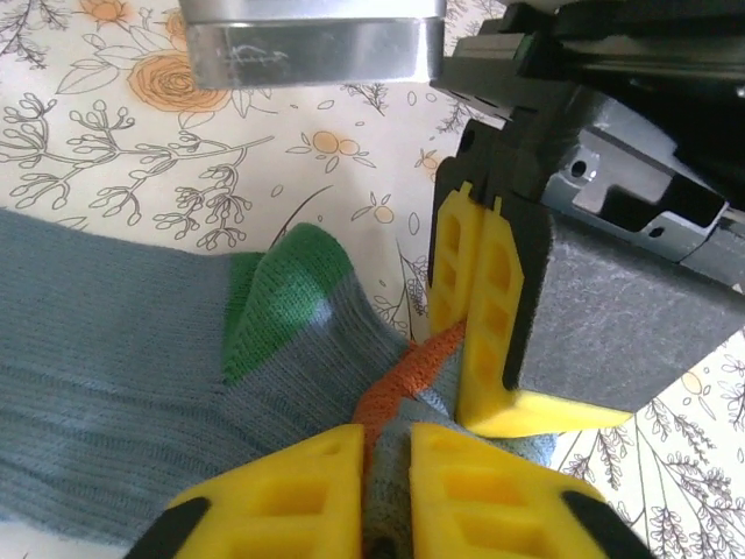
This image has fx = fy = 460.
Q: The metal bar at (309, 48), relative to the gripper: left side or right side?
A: left
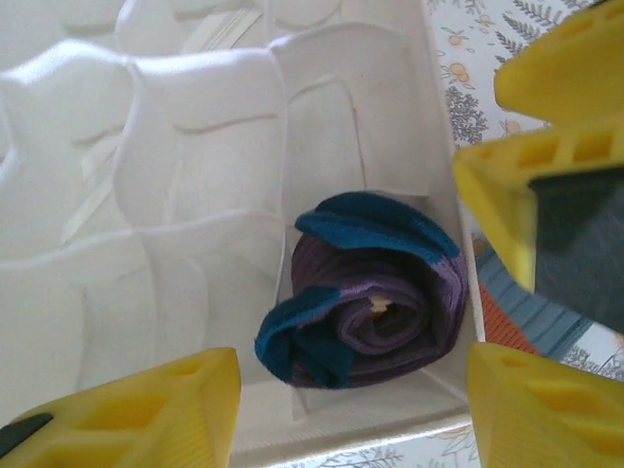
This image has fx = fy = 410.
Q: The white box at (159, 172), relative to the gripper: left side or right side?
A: left
